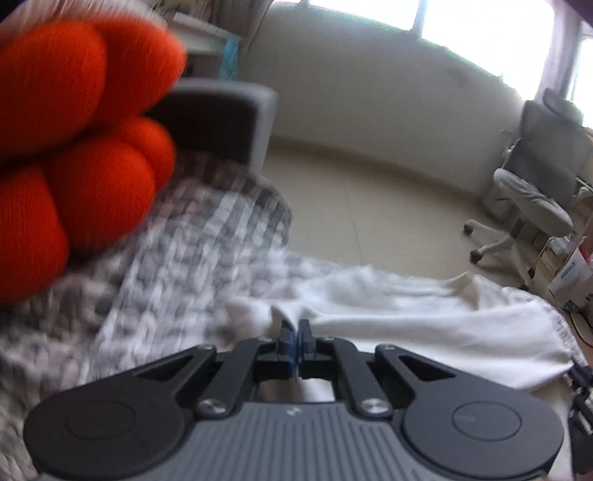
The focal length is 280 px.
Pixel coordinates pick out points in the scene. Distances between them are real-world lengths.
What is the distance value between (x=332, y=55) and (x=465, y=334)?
1797 millimetres

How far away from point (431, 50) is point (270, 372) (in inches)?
81.43

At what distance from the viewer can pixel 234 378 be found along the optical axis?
0.236ft

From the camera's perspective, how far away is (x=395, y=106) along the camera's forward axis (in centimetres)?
154.7

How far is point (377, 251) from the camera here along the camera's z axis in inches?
41.60

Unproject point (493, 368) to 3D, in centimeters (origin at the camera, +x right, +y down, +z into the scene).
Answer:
(17.1, 9.2, 17.9)

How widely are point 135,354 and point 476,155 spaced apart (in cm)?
229.0

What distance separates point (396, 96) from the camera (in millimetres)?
1505

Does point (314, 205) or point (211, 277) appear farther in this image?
point (314, 205)

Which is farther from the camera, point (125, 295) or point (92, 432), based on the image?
point (125, 295)

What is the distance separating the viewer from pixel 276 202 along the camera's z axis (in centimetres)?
43.5

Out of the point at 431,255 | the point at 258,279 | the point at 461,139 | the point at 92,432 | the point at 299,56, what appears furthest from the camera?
the point at 461,139

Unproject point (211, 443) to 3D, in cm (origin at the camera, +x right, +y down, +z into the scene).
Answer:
(-1.7, 3.7, 4.6)

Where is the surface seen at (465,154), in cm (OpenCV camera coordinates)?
(128.4, -79.8, 167.2)

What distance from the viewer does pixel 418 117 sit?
1.572 m

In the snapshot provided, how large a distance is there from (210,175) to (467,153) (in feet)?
6.676

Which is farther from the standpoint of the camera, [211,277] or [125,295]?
[211,277]

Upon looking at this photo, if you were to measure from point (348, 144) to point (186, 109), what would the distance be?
1.611 m

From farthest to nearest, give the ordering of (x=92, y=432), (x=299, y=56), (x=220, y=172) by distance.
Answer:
(x=299, y=56) > (x=220, y=172) > (x=92, y=432)

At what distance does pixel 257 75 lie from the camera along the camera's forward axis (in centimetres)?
148.3

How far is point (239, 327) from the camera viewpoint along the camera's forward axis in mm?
168

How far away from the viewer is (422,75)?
54.65 inches

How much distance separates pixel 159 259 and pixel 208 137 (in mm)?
229
